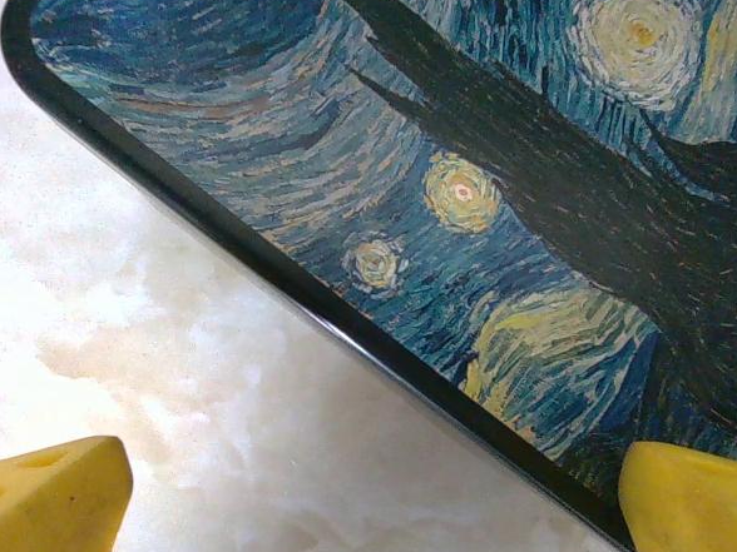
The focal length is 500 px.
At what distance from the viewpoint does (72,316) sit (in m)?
0.154

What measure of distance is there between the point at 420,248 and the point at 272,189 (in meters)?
0.028

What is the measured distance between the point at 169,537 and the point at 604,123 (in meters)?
0.167

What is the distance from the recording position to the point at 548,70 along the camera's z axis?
10.0cm

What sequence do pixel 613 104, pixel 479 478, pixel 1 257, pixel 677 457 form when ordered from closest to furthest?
pixel 677 457, pixel 613 104, pixel 1 257, pixel 479 478

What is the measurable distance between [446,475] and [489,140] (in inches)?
4.87

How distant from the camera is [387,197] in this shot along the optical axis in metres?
0.089

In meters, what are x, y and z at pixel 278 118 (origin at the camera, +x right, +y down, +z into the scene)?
(-0.016, -0.028, 0.088)

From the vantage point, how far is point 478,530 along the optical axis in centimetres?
17.3

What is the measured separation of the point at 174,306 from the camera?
0.525ft

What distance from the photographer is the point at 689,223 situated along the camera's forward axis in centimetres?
10.1

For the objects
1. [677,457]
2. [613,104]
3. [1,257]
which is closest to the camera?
[677,457]

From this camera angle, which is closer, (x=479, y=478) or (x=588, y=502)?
(x=588, y=502)

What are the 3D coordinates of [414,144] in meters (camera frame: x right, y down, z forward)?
(0.008, -0.024, 0.092)

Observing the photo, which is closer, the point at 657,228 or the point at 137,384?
the point at 657,228

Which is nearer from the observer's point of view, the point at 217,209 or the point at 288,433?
the point at 217,209

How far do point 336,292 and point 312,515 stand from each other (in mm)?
109

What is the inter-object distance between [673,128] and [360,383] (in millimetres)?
116

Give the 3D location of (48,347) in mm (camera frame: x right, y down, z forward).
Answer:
(-99, 22, 151)

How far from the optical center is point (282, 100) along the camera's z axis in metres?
0.089

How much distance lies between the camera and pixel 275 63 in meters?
0.090

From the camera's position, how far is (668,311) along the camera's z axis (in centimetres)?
9.7
